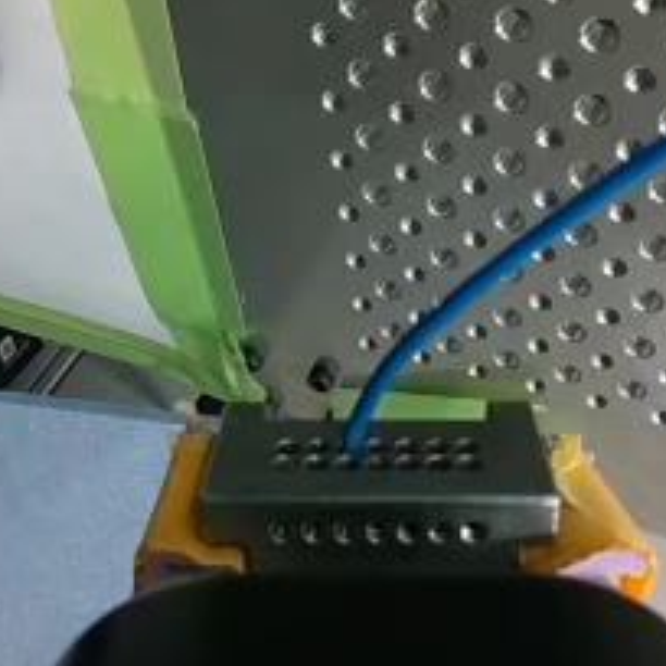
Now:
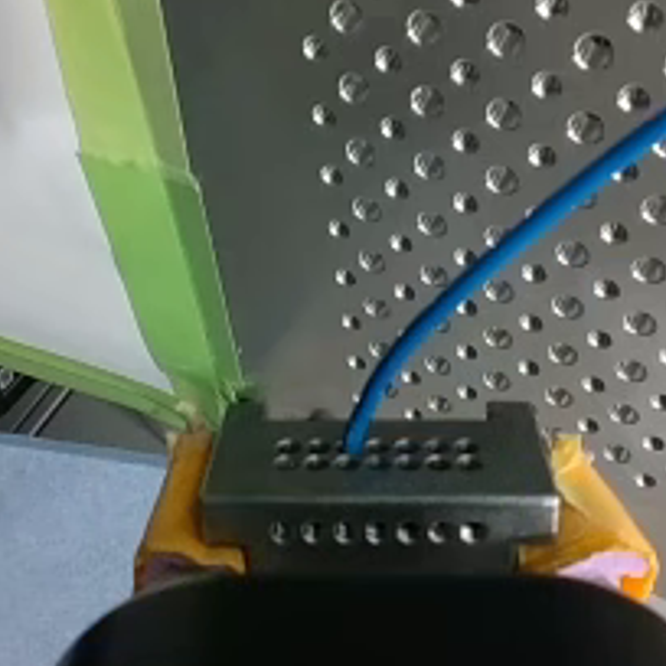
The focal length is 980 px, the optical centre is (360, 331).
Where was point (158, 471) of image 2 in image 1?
[161, 426]
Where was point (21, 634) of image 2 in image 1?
[28, 599]
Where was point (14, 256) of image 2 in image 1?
[8, 206]
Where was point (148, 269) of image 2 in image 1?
[145, 213]
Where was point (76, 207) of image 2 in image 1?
[70, 150]
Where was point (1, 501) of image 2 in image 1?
[3, 461]
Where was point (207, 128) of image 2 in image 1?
[202, 57]
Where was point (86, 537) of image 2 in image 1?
[90, 496]
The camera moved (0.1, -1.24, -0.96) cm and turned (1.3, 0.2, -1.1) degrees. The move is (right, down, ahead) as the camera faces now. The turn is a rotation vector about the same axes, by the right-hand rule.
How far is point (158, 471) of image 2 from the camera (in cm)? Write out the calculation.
Same point in image 1: (161, 426)
Lens distortion: small
Corrected for the turn = (161, 426) rotated by (-1.3, -0.2, 1.1) degrees = (155, 445)
Parallax in y = 445 - 471 = -26 px
Pixels from centre = 445 - 331 = 114 px
Depth = (focal length * move down - pixels from centre * move ahead) / parallax = (980 * (-1.24) - 114 * (-0.96)) / (-26) = (-1215.2 - (-109.44)) / (-26) = -1105.76 / (-26) = 42.5 cm
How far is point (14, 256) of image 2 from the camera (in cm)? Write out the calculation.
Same point in image 1: (8, 206)
Lens distortion: small
Corrected for the turn = (8, 206) rotated by (-1.3, -0.2, 1.1) degrees = (7, 222)
Parallax in y = 222 - 256 = -34 px
Pixels from centre = 222 - 331 = -109 px
Depth = (focal length * move down - pixels from centre * move ahead) / parallax = (980 * (-1.24) - (-109) * (-0.96)) / (-34) = (-1215.2 - 104.64) / (-34) = -1319.84 / (-34) = 38.8 cm
